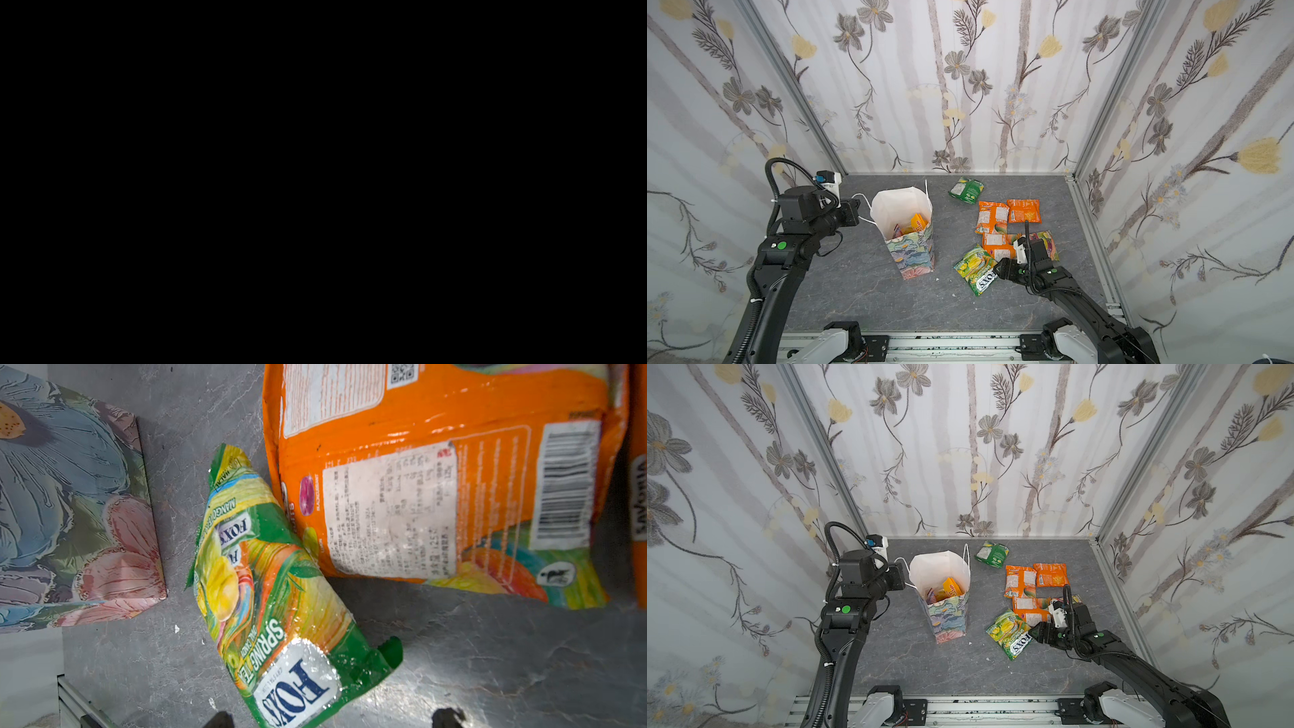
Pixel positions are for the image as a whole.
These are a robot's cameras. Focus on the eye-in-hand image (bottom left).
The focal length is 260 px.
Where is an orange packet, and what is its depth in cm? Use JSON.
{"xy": [430, 477], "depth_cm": 9.5}
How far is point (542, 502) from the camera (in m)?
0.082
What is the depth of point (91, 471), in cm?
24.0
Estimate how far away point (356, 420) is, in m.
0.110
